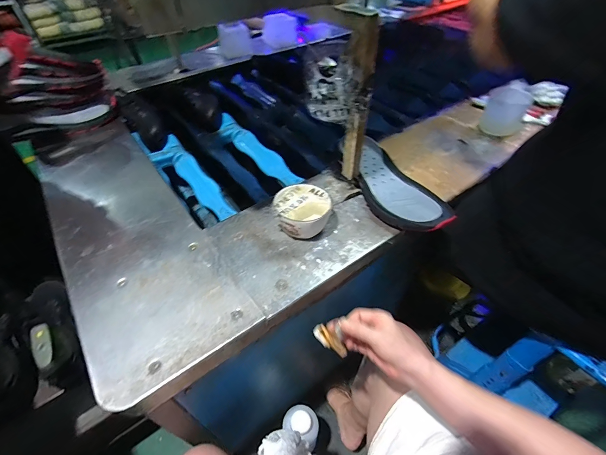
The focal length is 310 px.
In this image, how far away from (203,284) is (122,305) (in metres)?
0.129

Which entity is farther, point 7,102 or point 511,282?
point 7,102

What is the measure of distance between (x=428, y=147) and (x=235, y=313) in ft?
1.965

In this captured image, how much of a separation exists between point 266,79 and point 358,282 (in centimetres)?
90.2

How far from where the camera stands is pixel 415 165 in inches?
28.33

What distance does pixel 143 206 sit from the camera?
65.6 centimetres

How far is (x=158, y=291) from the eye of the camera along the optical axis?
1.648ft

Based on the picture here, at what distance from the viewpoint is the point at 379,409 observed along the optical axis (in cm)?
55.1

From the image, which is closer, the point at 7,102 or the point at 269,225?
the point at 269,225

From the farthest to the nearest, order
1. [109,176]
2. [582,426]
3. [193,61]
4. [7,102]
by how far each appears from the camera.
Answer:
[193,61]
[582,426]
[7,102]
[109,176]

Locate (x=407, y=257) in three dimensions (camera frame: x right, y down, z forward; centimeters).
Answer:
(38.9, 11.3, 115.6)

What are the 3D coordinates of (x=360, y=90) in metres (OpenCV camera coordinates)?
(0.093, -0.220, 0.497)

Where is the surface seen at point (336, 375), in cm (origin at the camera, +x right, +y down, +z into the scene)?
(11.0, 48.6, 100.3)

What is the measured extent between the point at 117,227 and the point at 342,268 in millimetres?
459

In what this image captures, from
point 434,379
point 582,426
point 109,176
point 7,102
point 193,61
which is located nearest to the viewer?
point 434,379

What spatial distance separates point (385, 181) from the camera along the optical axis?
650mm

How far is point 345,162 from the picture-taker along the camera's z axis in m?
0.605

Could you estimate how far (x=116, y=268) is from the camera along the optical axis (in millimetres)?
536

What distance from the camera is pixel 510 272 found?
0.536 meters

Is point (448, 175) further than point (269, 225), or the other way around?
point (448, 175)

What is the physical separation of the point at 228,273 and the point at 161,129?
674 millimetres

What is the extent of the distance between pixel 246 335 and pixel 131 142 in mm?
680

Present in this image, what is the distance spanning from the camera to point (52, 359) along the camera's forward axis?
596 millimetres
